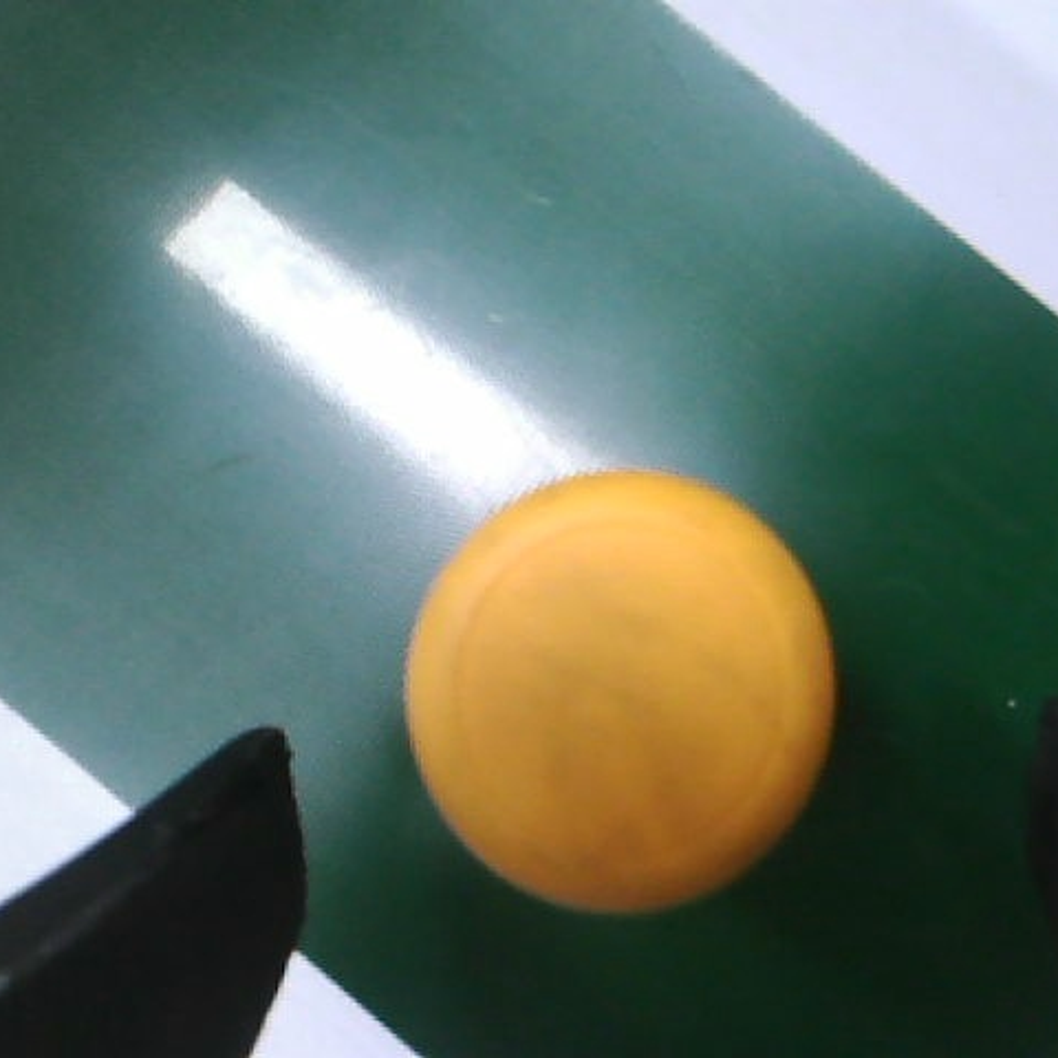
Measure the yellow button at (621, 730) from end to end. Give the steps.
Real size ≈ 4.5 cm
Edges: (621, 472), (621, 909)
Size in the image = 909 - 472 = 437 px
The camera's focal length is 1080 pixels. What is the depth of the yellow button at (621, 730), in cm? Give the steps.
Depth = focal length * real size / size in the image = 1080 * 4.5 / 437 = 11.1 cm
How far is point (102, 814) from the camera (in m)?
0.235
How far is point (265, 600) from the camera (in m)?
0.168
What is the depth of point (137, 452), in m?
0.170
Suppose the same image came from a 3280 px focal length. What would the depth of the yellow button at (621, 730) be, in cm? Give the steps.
Depth = focal length * real size / size in the image = 3280 * 4.5 / 437 = 33.8 cm
